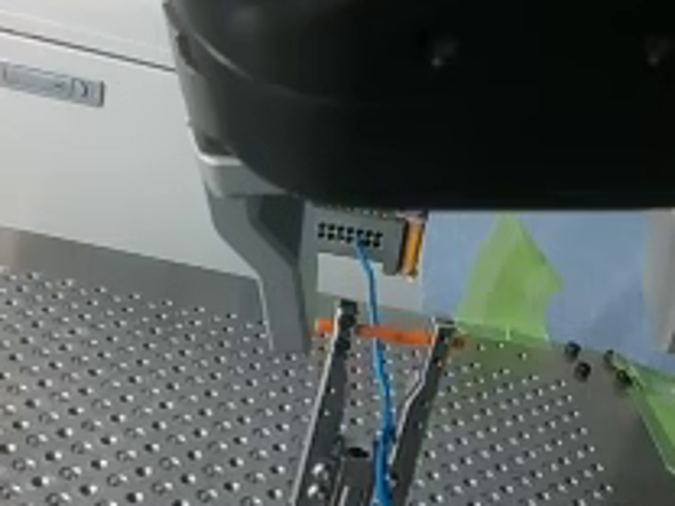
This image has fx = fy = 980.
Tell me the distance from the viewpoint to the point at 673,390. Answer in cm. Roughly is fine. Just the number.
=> 68
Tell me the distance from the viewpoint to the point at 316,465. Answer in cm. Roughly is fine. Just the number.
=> 27
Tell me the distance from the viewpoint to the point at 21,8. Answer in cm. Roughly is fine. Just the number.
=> 104
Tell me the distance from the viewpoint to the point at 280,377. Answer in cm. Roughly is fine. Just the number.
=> 56
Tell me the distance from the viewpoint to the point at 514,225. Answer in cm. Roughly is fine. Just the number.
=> 71
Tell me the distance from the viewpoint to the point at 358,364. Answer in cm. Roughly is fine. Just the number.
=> 60
